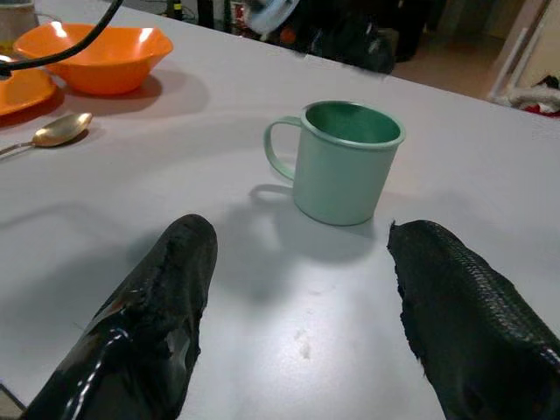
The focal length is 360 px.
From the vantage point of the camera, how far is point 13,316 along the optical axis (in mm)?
215

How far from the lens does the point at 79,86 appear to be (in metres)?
0.451

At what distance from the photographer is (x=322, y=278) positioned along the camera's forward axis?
0.836ft

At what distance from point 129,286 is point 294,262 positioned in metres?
0.207

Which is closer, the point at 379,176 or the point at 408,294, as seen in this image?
the point at 408,294

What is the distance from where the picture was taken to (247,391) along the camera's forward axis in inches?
7.48

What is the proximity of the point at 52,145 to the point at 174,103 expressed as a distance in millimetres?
156

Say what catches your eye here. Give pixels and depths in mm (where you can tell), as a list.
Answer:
- gold spoon (53, 130): 370 mm
- orange plate (23, 90): 429 mm
- orange bowl (106, 53)

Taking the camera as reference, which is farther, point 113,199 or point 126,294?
point 113,199

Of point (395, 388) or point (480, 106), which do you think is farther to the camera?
point (480, 106)

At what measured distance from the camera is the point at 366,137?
314 millimetres

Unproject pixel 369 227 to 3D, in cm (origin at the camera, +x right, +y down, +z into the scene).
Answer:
(7.6, 1.8, 29.9)

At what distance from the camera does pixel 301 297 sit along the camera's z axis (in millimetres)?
241

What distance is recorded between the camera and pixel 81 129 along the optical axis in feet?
1.266

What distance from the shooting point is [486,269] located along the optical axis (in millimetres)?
67

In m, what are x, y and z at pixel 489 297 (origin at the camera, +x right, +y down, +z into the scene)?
(0.038, 0.016, 0.063)

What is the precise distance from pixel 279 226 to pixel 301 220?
2.0 centimetres

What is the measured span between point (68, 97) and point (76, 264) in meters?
0.305
